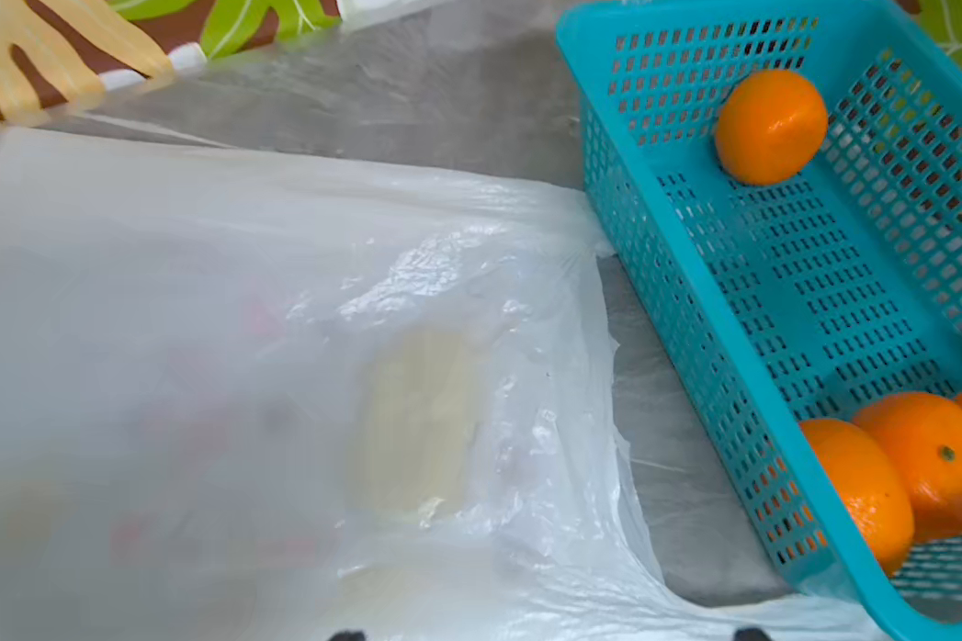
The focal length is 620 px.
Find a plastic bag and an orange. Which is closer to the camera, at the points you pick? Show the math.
Plastic bag: pixel (118, 538), depth ≈ 27.1 cm
Orange: pixel (774, 113), depth ≈ 41.4 cm
Compare the depths: 27.1 < 41.4
Closer to the camera: plastic bag
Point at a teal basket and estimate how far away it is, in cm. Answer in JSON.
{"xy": [817, 286], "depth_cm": 42.5}
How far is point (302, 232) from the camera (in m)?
0.351
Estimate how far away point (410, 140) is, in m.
0.433
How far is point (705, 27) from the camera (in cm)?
40.3
